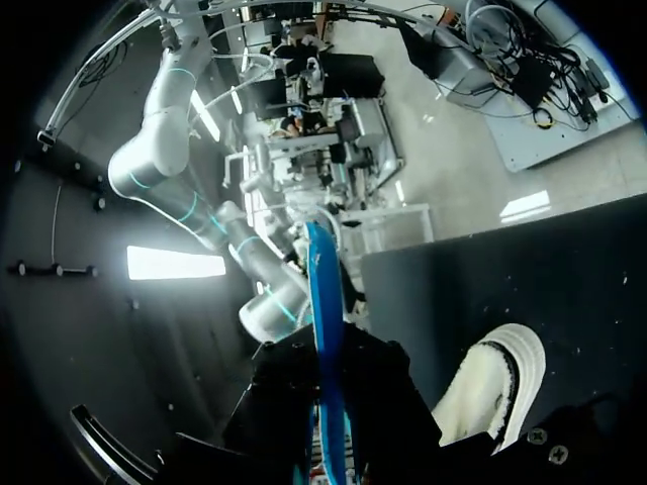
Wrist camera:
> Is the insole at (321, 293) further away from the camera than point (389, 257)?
No
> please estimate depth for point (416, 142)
133.6 centimeters
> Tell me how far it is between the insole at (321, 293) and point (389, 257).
37.2 centimeters
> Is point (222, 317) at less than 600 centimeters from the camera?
Yes
